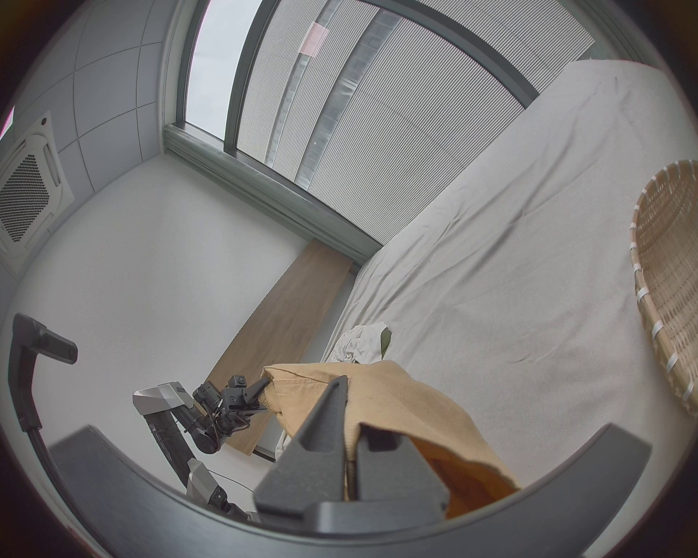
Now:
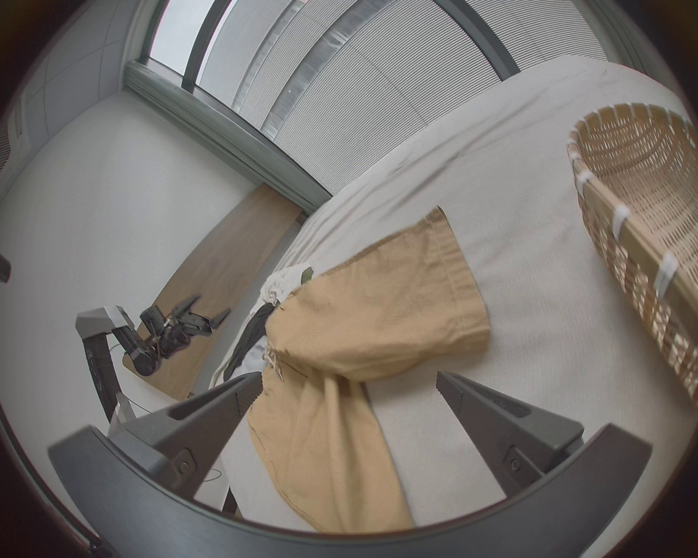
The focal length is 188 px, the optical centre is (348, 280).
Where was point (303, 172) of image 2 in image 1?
[351, 226]
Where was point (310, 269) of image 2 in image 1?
[387, 330]
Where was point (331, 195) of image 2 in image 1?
[380, 245]
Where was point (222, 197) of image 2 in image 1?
[277, 255]
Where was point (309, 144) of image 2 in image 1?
[355, 199]
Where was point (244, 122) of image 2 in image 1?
[289, 183]
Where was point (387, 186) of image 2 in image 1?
[452, 243]
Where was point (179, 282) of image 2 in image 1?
[245, 339]
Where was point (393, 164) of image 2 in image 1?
[446, 214]
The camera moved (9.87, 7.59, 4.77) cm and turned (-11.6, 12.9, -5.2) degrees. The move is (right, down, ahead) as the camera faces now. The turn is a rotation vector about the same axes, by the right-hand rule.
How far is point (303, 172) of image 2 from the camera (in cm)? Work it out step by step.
In image 1: (351, 226)
Lens distortion: too large to triangulate
Depth by eye ≈ 124.9 cm
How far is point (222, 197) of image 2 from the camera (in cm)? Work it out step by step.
In image 1: (277, 255)
Lens distortion: too large to triangulate
Depth by eye ≈ 112.6 cm
